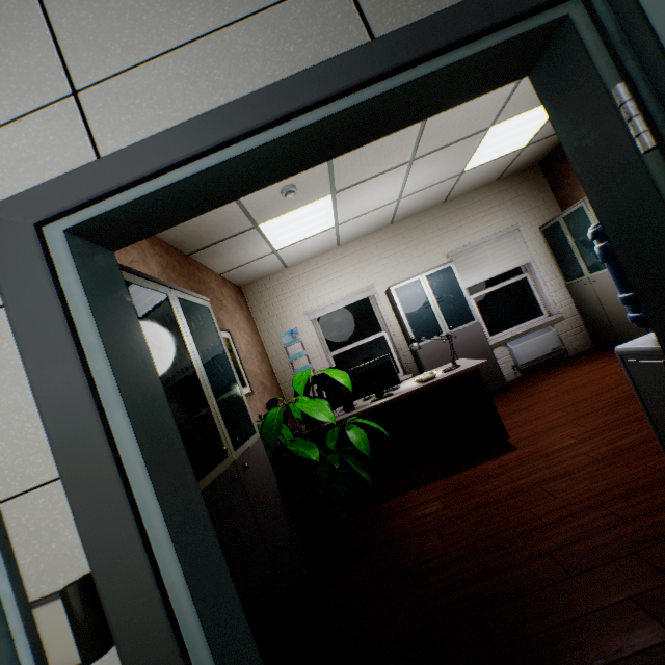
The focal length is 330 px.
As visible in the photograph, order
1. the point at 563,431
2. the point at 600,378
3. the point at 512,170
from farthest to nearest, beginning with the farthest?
1. the point at 512,170
2. the point at 600,378
3. the point at 563,431

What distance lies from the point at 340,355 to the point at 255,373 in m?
1.75

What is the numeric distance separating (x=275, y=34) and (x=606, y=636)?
2.46 metres

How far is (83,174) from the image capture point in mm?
892

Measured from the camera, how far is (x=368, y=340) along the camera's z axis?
593 cm

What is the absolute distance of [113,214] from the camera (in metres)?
0.93

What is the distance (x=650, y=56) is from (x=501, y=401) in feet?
15.2

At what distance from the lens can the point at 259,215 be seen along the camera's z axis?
12.4 ft

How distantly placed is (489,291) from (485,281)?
0.22m

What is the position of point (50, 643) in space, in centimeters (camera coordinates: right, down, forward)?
(-67, 74, 79)

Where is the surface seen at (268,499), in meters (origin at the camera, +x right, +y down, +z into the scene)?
(-0.39, 1.03, 2.05)

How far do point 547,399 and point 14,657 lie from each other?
4.81 metres

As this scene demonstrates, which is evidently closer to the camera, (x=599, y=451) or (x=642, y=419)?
(x=599, y=451)

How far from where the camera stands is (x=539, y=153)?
212 inches

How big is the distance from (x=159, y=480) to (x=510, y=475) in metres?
2.86

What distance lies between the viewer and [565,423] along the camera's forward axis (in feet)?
10.9

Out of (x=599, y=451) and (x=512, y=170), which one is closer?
(x=599, y=451)

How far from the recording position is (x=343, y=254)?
5.95m

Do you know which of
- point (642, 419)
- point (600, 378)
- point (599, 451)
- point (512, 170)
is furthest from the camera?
point (512, 170)

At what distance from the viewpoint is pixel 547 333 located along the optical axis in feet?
18.3

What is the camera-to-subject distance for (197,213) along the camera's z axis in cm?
108

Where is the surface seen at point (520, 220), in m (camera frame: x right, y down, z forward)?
(3.29, -1.96, 5.82)
